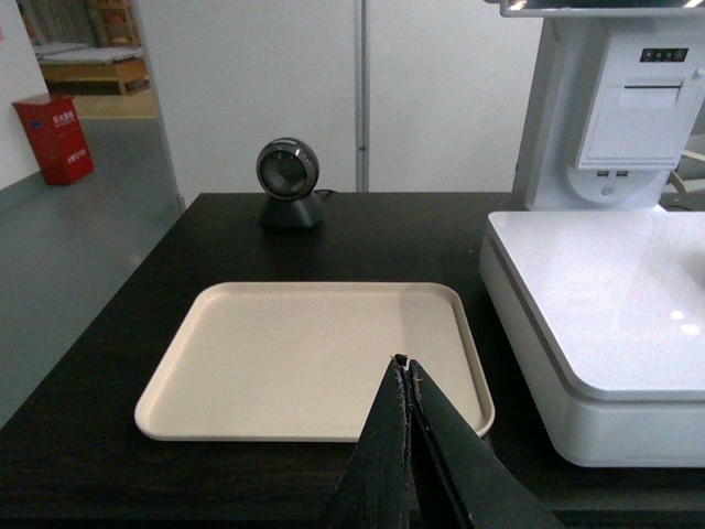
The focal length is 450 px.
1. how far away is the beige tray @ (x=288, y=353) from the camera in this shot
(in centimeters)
45.4 centimeters
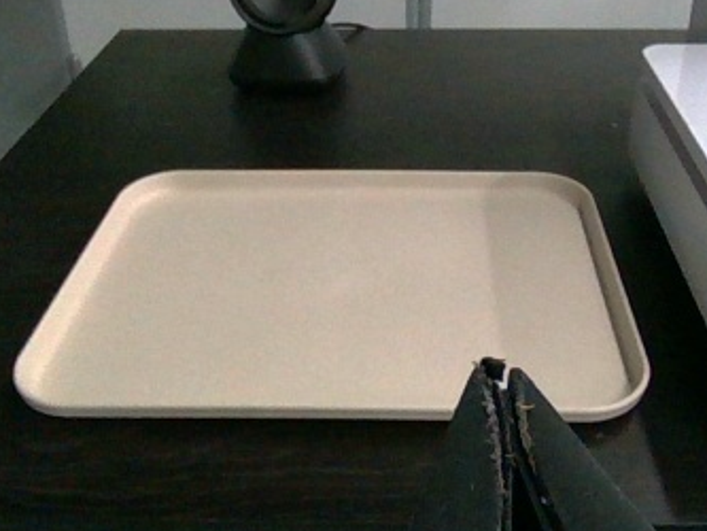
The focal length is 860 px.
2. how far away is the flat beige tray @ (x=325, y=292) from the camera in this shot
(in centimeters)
48.8 centimeters
